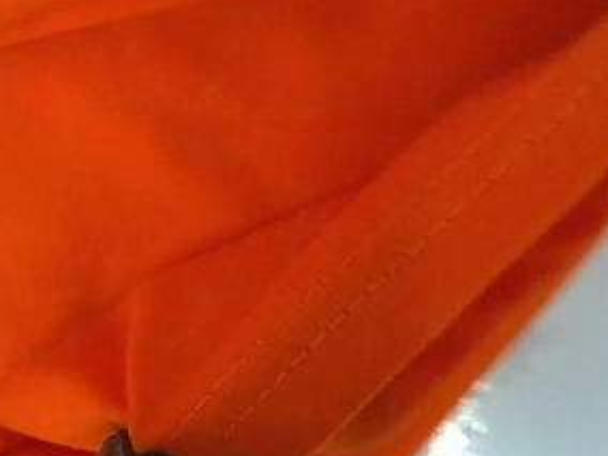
> How much distance separates the camera from the surface at (365, 298), in centimeters?
14.0 centimetres
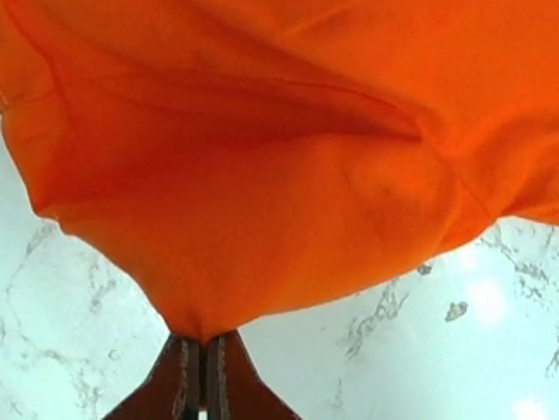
> How much distance separates the camera from the surface at (256, 354), in centimeters?
28.4 centimetres
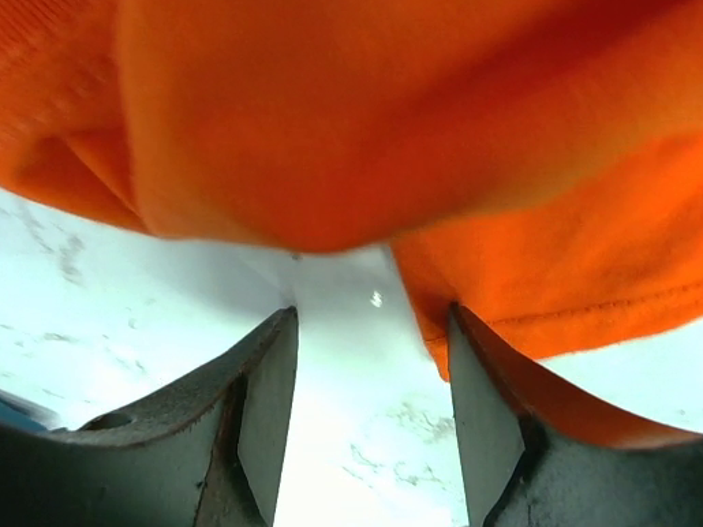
> How much distance separates the camera from the surface at (49, 324), in centimeters?
15.7 centimetres
